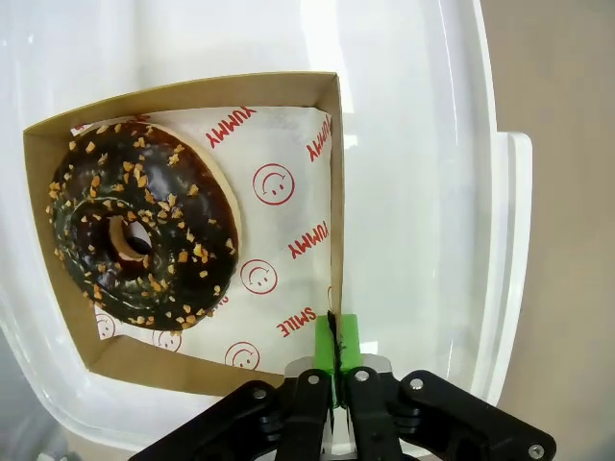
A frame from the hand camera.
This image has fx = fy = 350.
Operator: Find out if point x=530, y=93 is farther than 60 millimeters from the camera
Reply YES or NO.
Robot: YES.
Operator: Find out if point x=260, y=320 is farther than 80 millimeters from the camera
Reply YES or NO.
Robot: YES.
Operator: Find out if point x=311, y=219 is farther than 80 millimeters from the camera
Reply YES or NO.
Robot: YES.
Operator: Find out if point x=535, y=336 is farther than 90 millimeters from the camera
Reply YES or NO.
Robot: YES.
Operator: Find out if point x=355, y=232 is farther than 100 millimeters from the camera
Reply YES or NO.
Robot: YES.
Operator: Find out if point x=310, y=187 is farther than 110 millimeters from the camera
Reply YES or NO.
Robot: YES.
